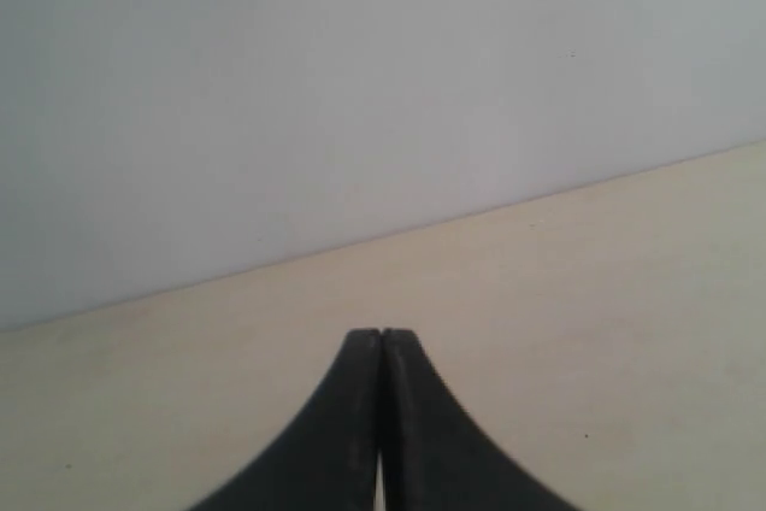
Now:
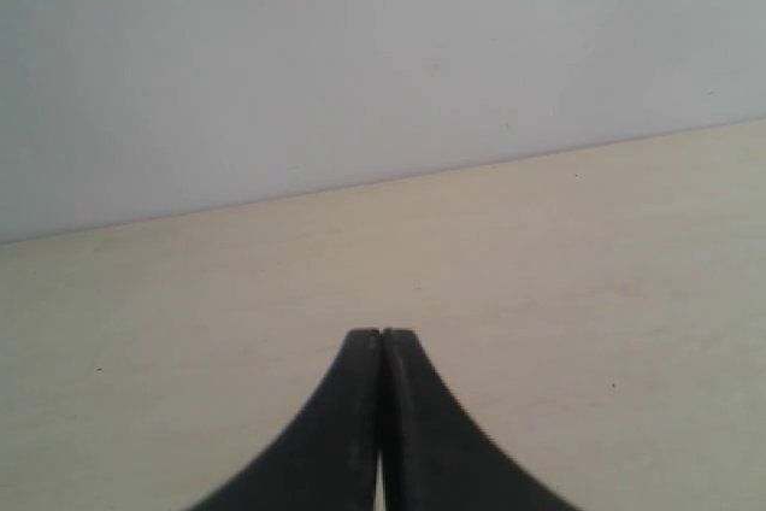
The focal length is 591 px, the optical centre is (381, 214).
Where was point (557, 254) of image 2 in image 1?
[518, 306]
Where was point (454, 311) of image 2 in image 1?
hidden
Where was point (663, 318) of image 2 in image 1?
[623, 362]
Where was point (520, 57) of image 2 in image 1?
[466, 118]
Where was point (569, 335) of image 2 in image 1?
[535, 388]
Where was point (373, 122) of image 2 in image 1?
[331, 190]
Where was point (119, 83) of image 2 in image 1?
[75, 173]
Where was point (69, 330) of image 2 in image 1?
[30, 430]
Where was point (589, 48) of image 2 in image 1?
[530, 106]
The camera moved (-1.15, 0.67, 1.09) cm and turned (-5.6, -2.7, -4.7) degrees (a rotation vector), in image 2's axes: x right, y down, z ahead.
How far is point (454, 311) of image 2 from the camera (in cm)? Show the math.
In image 1: hidden, so can't triangulate
Estimated depth ≈ 47.5 cm
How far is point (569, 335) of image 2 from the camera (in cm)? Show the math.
In image 1: (535, 388)
Lens distortion: small
Without the rotation = (535, 388) rotated by (5.6, 2.7, 4.7) degrees = (549, 342)
Disparity in x = 549 - 569 = -20 px
Pixels from centre = 549 - 381 = 168 px
Depth = (focal length · move right - pixels from centre · move ahead) / disparity = (591 · (-1.15) - 168 · 1.09) / (-20) = (-679.65 - 183.12) / (-20) = -862.77 / (-20) = 43.1 cm
